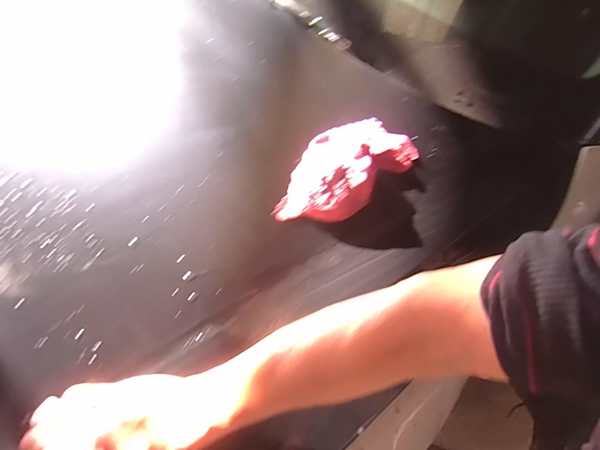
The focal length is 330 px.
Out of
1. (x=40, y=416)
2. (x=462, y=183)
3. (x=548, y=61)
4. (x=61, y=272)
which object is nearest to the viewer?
(x=40, y=416)

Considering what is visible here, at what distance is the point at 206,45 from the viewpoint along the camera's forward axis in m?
0.517

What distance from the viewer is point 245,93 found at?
1.615ft

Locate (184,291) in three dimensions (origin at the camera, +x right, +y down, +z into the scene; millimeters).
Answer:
(-145, 85, 423)

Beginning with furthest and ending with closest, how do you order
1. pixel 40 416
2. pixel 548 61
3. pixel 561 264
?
pixel 548 61 → pixel 40 416 → pixel 561 264

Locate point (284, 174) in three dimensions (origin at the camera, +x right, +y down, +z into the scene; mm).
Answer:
(-21, -71, 467)

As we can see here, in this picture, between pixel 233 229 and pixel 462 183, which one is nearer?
pixel 233 229

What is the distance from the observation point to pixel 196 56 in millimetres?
513

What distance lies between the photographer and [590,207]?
0.539 metres

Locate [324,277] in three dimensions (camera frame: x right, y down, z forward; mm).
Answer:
(33, 72, 448)

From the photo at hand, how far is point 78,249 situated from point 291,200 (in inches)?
10.96

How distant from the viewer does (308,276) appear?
17.58 inches

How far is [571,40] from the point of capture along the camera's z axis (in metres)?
1.191

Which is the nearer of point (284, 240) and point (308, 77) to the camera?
point (284, 240)

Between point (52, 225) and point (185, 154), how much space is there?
0.624 feet

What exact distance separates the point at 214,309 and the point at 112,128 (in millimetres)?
292

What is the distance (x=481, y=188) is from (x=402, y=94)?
0.188 metres

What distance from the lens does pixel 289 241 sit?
45.0cm

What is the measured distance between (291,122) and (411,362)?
0.362m

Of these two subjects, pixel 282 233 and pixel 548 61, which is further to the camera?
pixel 548 61

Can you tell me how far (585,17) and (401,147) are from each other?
44.27 inches

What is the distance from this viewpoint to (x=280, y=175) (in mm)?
467

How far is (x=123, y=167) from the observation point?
17.77 inches
